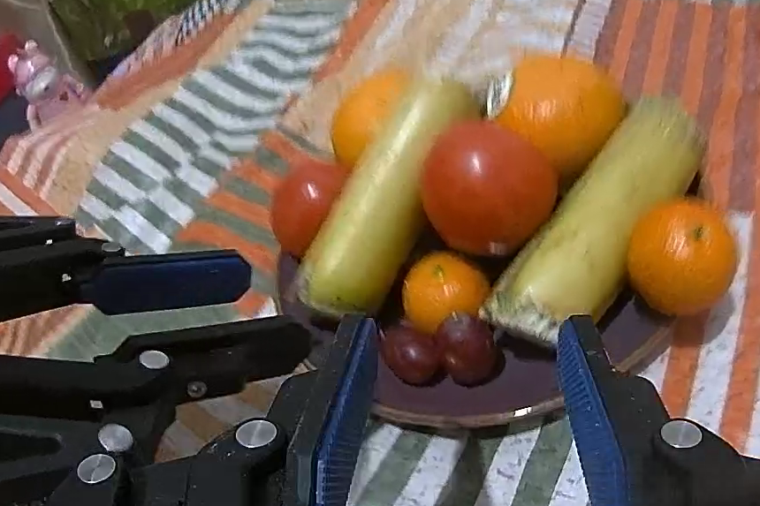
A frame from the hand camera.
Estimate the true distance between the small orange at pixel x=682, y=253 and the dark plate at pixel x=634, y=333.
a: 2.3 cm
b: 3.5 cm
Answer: b
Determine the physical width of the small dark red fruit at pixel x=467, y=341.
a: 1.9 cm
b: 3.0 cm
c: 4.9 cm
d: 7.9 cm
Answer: a
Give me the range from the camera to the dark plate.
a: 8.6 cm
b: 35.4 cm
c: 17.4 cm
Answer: c
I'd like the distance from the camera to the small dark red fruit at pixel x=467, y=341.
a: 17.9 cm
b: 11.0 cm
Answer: a
